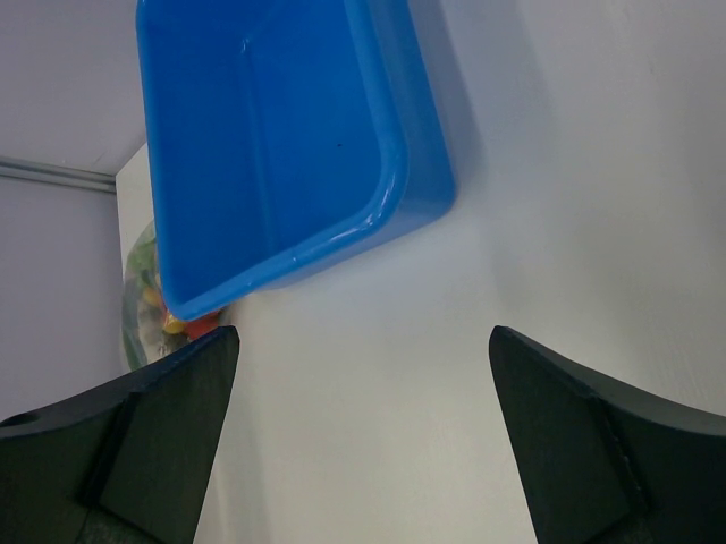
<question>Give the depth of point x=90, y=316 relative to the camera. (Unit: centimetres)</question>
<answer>81.6 centimetres</answer>
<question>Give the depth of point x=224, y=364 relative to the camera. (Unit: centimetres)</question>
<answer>13.5 centimetres</answer>
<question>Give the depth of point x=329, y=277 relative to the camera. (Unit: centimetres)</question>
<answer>46.3 centimetres</answer>
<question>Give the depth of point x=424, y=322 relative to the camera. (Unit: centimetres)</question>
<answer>38.5 centimetres</answer>
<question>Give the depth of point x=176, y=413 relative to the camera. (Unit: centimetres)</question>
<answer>10.1 centimetres</answer>
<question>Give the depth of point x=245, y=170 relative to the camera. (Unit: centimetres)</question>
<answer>52.6 centimetres</answer>
